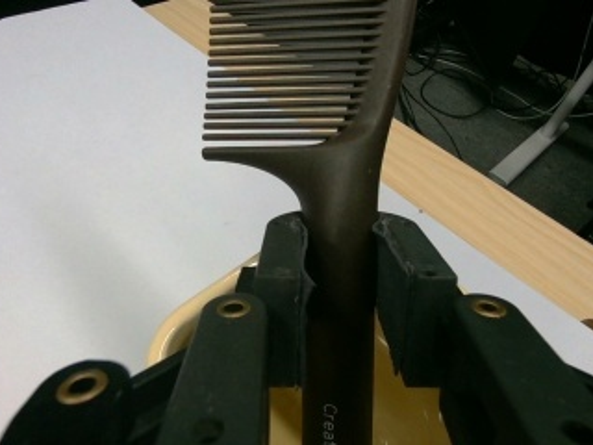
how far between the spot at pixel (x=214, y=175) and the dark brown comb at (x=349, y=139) 219 millimetres
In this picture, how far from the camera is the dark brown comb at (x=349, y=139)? 78 millimetres
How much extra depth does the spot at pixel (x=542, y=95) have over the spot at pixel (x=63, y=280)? 1440 millimetres
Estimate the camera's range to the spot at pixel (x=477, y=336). 61 millimetres
